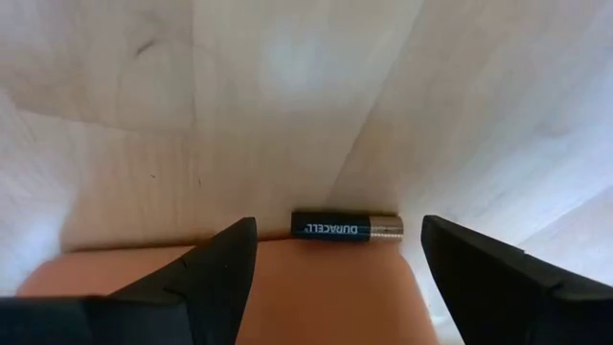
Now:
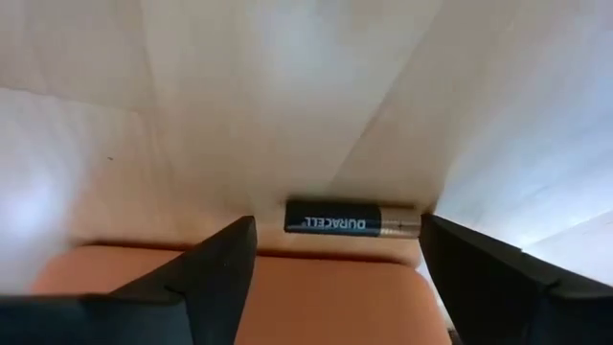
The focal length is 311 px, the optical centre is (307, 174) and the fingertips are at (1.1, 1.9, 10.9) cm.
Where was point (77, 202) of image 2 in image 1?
[113, 213]
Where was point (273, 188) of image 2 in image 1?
[280, 197]
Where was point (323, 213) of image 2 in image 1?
[322, 220]
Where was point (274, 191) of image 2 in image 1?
[281, 200]
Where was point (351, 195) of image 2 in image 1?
[346, 204]
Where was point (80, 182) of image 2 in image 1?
[124, 196]
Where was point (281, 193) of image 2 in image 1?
[287, 202]
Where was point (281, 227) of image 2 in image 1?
[287, 234]
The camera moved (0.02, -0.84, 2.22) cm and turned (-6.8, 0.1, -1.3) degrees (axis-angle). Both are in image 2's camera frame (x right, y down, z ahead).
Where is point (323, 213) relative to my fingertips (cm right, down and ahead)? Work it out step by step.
Match in image 1: (322, 220)
Lens distortion: small
With the camera's turn undone = (322, 220) rotated by (6.8, -0.1, 1.3) degrees = (321, 183)
Shift in y = 183 - 213 = -30 px
Pixels from centre = 183 - 174 = 9 px
Depth = (focal length * move down - pixels from centre * move ahead) / shift = (311 * (-0.84) - 9 * 2.22) / (-30) = (-261.24 - 19.98) / (-30) = -281.22 / (-30) = 9.4 cm
Right of the camera = (x - centre x) * depth / focal length = (323 - 307) * 9.4 / 311 = 0.5 cm
Down from the camera = (y - centre y) * depth / focal length = (213 - 174) * 9.4 / 311 = 1.2 cm
Offset = (right, down, depth) - fingertips = (0.5, 1.2, 9.4) - (1.1, 1.9, 10.9) = (-0.6, -0.7, -1.5) cm
If I closed now, would that point be between the fingertips? maybe
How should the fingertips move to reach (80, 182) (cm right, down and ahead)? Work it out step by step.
Match in image 1: (124, 196)
Lens distortion: small
With the camera's turn undone = (124, 196) rotated by (6.8, -0.1, 1.3) degrees = (123, 155)
Shift in x = 123 - 80 = 43 px
Pixels from centre = 123 - 307 = -184 px
Depth = (focal length * move right - pixels from centre * move ahead) / shift = (311 * 0.02 - (-184) * 2.22) / 43 = (6.22 - (-408.48)) / 43 = 414.7 / 43 = 9.6 cm
Right of the camera = (x - centre x) * depth / focal length = (80 - 307) * 9.6 / 311 = -7.0 cm
Down from the camera = (y - centre y) * depth / focal length = (182 - 174) * 9.6 / 311 = 0.2 cm
Offset = (right, down, depth) - fingertips = (-7.0, 0.2, 9.6) - (1.1, 1.9, 10.9) = (-8.1, -1.7, -1.3) cm
If I closed now, would that point be between the fingertips? no
